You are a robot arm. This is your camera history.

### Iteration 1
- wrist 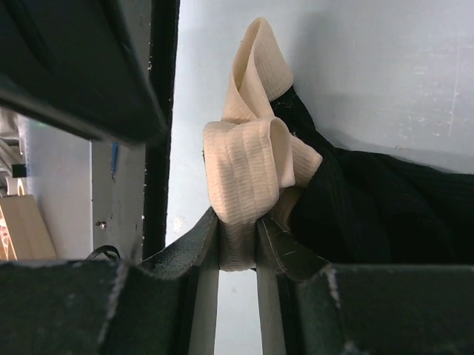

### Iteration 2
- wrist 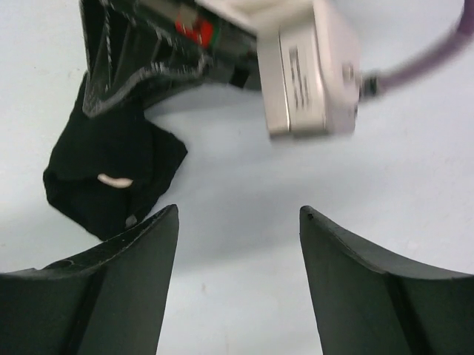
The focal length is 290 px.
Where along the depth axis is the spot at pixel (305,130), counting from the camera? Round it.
roughly 4 in
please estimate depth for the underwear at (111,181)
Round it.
roughly 7 in
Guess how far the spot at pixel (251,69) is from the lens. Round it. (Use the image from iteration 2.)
roughly 6 in
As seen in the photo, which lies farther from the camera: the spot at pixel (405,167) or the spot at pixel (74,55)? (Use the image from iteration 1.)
the spot at pixel (405,167)
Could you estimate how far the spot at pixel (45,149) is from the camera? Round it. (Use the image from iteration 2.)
roughly 9 in
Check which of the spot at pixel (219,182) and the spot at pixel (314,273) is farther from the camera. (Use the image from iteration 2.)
the spot at pixel (219,182)
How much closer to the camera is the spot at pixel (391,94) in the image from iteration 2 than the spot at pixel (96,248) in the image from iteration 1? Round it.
2 in
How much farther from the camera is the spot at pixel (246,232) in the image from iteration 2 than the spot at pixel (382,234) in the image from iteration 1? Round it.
6 in
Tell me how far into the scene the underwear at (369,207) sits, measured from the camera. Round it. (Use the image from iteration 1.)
roughly 5 in
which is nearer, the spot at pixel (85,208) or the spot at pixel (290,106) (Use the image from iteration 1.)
the spot at pixel (290,106)
